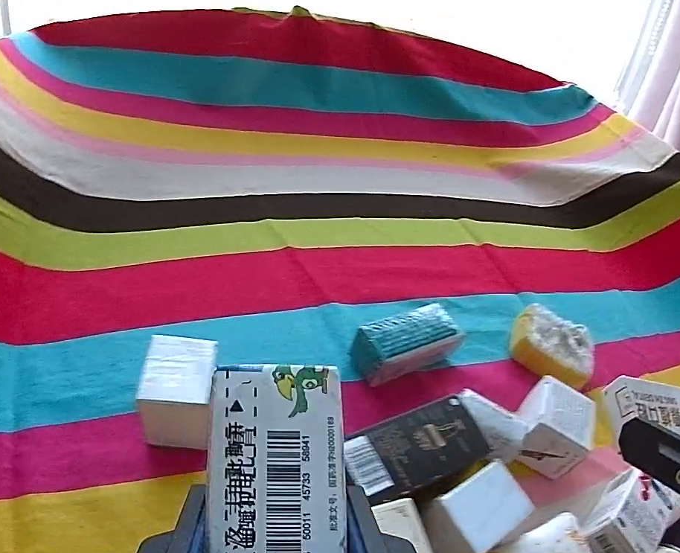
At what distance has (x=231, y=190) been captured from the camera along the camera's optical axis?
16.28 inches

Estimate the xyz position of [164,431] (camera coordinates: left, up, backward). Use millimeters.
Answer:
(86, -75, -204)

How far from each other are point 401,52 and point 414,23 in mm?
72

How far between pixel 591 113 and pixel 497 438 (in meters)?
0.633

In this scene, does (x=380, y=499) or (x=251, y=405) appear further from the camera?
(x=380, y=499)

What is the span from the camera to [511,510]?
0.187 metres

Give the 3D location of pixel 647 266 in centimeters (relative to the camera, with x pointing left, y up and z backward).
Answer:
(-39.9, 3.7, -50.0)

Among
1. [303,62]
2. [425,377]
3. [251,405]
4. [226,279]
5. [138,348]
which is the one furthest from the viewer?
[303,62]

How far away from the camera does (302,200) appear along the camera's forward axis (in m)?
0.422

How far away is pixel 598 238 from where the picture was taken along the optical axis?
52.7 cm

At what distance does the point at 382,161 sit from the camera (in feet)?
1.734

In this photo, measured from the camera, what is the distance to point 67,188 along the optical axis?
1.088ft

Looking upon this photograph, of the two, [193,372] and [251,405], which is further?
[193,372]

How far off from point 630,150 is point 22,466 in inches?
30.17

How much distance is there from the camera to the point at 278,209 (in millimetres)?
403

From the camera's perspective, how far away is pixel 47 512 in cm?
17.0

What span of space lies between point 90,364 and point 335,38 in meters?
0.486

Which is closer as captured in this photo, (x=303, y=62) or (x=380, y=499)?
(x=380, y=499)

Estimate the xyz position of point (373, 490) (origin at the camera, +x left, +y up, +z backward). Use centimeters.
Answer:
(-1.6, -9.1, -18.3)

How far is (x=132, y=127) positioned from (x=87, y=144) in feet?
0.201

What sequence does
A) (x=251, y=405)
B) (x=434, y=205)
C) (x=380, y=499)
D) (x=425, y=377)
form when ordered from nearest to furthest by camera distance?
1. (x=251, y=405)
2. (x=380, y=499)
3. (x=425, y=377)
4. (x=434, y=205)

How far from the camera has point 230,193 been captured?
0.411m
